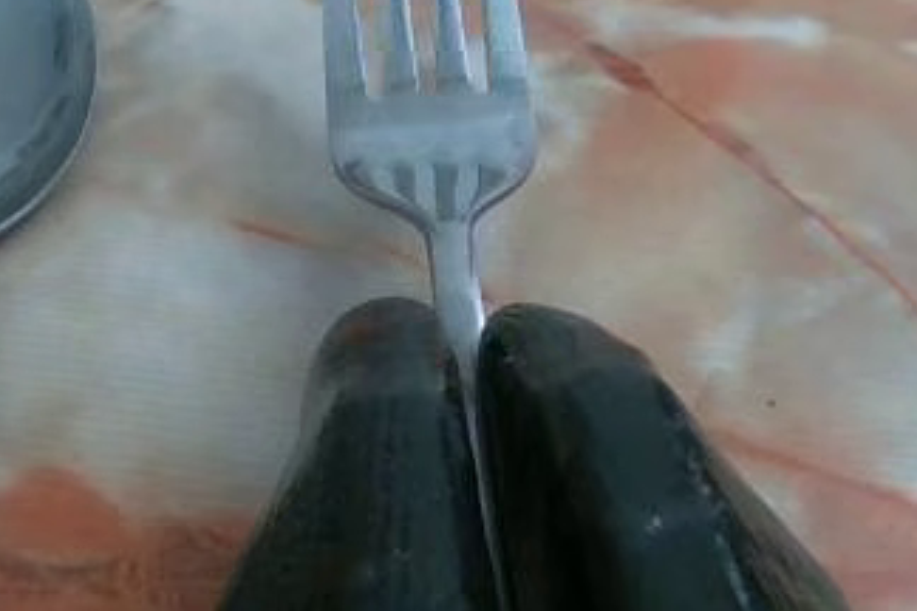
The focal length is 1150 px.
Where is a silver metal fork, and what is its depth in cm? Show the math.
Location: (437, 148)
Edges: (329, 138), (532, 124)
Size in the image = sqrt((532 - 329)^2 + (138 - 124)^2) = 203 px
True size ≈ 2.5 cm
Depth = focal length * true size / size in the image = 1150 * 2.5 / 203 = 14.2 cm
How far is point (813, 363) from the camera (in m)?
0.129
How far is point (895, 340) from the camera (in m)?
0.131
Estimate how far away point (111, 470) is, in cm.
12.0
